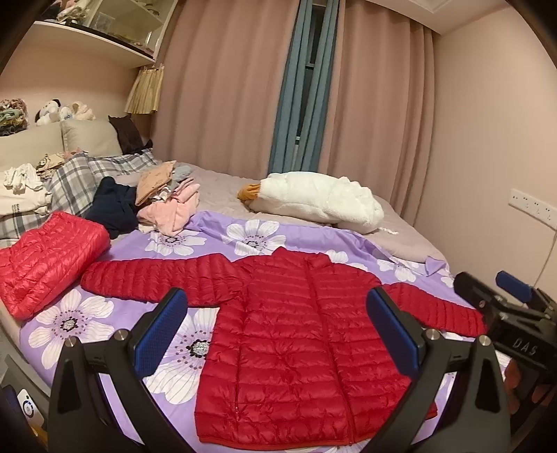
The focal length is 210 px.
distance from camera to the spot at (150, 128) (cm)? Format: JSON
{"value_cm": 137.9}

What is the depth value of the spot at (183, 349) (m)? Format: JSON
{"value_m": 0.317}

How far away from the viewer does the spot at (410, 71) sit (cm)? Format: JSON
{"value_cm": 114.3}

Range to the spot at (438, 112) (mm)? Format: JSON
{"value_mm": 1226}

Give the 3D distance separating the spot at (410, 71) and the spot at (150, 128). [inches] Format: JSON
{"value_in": 86.3}

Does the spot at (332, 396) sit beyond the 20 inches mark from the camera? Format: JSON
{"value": false}

